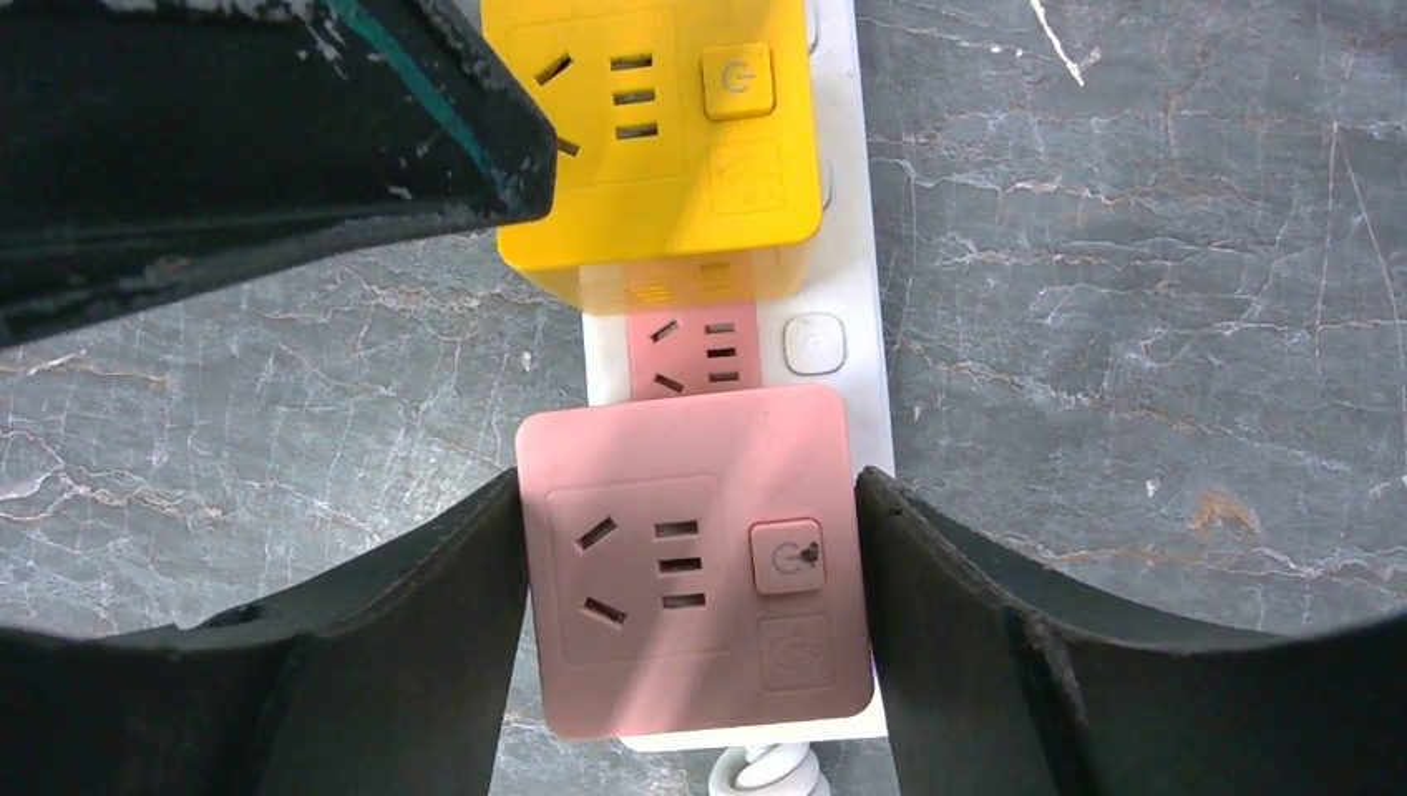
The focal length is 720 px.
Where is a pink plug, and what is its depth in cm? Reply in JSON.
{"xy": [697, 622], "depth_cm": 12.5}
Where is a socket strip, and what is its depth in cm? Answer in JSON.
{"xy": [848, 266], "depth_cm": 15.6}
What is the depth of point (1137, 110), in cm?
21.2
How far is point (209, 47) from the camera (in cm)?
6.2
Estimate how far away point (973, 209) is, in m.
0.21
